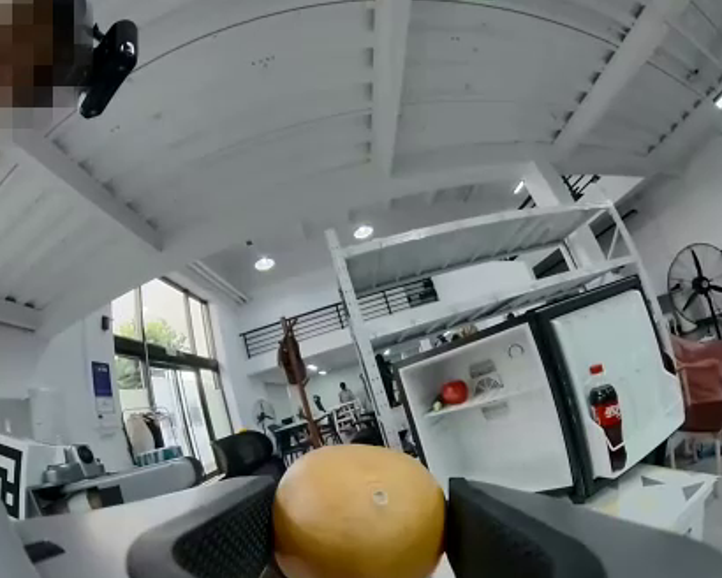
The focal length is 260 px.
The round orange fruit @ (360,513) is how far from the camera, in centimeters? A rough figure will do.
Its depth is about 7 centimeters.
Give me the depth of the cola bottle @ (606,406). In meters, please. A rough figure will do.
I'd say 0.40 meters.
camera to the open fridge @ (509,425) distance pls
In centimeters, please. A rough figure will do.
It's about 71 centimeters away.
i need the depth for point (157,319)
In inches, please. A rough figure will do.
The camera is 172 inches from point (157,319).
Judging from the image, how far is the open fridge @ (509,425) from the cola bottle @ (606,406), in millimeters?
Around 370 millimeters, point to point.
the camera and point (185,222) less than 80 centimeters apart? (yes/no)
No
